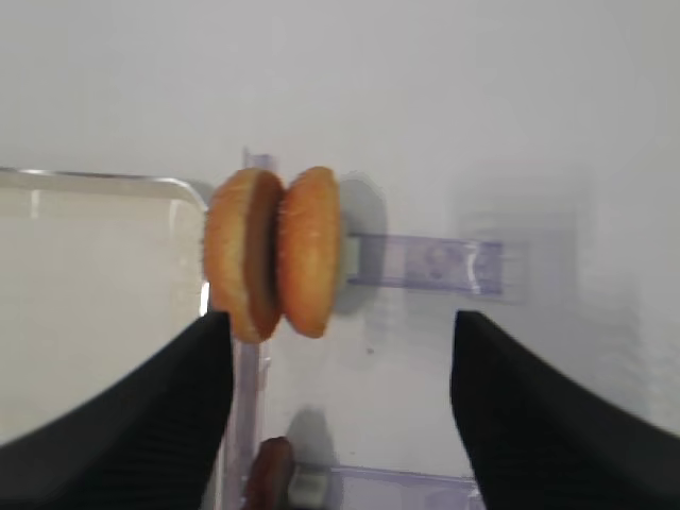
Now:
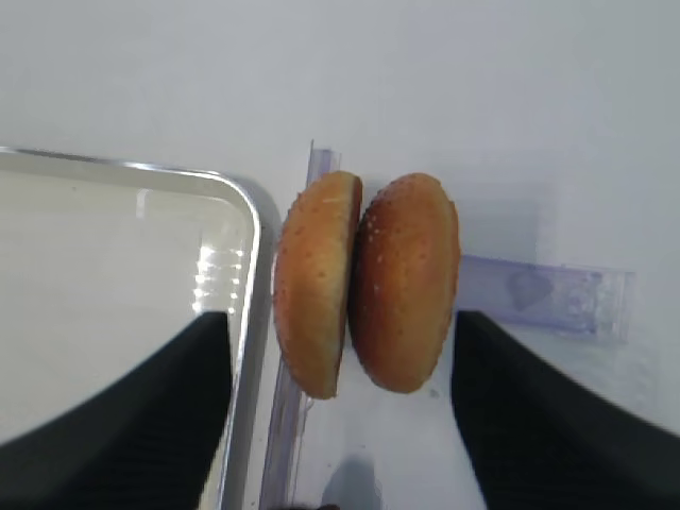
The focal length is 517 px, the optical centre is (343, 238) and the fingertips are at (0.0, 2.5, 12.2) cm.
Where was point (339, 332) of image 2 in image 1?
[245, 283]
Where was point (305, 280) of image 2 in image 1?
[215, 246]
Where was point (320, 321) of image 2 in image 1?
[229, 275]
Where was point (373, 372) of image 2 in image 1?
[289, 320]
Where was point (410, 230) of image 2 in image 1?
[302, 208]
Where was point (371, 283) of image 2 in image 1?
[278, 250]
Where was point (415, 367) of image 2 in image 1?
[314, 312]
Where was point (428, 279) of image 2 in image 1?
[315, 244]
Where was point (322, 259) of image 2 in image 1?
[226, 230]
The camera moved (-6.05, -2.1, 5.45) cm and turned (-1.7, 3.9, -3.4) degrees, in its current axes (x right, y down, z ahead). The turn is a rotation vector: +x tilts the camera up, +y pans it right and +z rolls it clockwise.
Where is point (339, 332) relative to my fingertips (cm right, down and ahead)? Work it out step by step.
In image 1: (245, 283)
Lens distortion: small
Corrected for the turn = (245, 283) rotated by (1.7, -3.9, 3.4) degrees = (206, 261)
Parallax in x = 206 - 339 = -133 px
Pixels from centre = 206 - 343 = -137 px
Depth = (focal length × move right - pixels from centre × move ahead) / parallax = (517 × (-6.05) - (-137) × 5.45) / (-133) = (-3127.85 - (-746.65)) / (-133) = -2381.2 / (-133) = 17.9 cm
Right of the camera = (x - centre x) × depth / focal length = (339 - 343) × 17.9 / 517 = -0.1 cm
Down from the camera = (y - centre y) × depth / focal length = (332 - 238) × 17.9 / 517 = 3.3 cm
From the fingertips = (right, down, depth) - fingertips = (-0.1, 3.3, 17.9) - (0.0, 2.5, 12.2) = (-0.1, 0.8, 5.7) cm
Would closing now pinch that exact spot? no
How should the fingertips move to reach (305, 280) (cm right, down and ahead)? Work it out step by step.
In image 1: (215, 246)
Lens distortion: small
Corrected for the turn = (215, 246) rotated by (1.7, -3.9, 3.4) degrees = (177, 222)
Parallax in x = 177 - 305 = -128 px
Pixels from centre = 177 - 343 = -166 px
Depth = (focal length × move right - pixels from centre × move ahead) / parallax = (517 × (-6.05) - (-166) × 5.45) / (-128) = (-3127.85 - (-904.7)) / (-128) = -2223.15 / (-128) = 17.4 cm
Right of the camera = (x - centre x) × depth / focal length = (305 - 343) × 17.4 / 517 = -1.3 cm
Down from the camera = (y - centre y) × depth / focal length = (280 - 238) × 17.4 / 517 = 1.4 cm
From the fingertips = (right, down, depth) - fingertips = (-1.3, 1.4, 17.4) - (0.0, 2.5, 12.2) = (-1.3, -1.1, 5.2) cm
Would closing now pinch that exact spot? no
